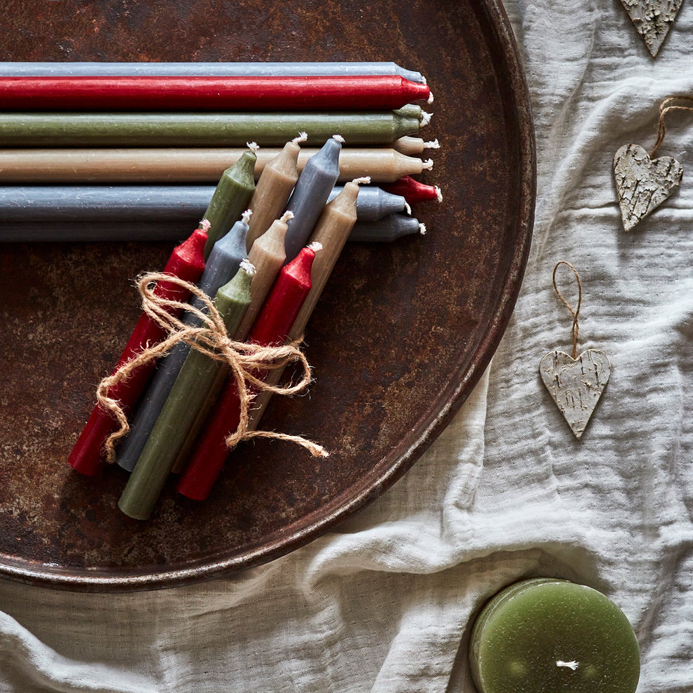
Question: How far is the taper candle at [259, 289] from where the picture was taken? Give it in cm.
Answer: About 64.0 cm

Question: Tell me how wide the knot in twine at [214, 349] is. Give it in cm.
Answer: About 14.3 cm

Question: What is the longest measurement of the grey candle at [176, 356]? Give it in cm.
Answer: About 17.6 cm

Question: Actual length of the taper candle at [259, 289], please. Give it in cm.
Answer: About 17.3 cm

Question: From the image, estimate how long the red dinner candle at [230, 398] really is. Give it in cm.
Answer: About 17.6 cm

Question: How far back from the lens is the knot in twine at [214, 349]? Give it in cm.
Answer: About 63.4 cm

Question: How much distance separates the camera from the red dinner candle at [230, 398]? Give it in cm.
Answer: About 65.7 cm

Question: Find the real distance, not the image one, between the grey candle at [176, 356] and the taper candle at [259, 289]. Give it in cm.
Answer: About 6.8 cm

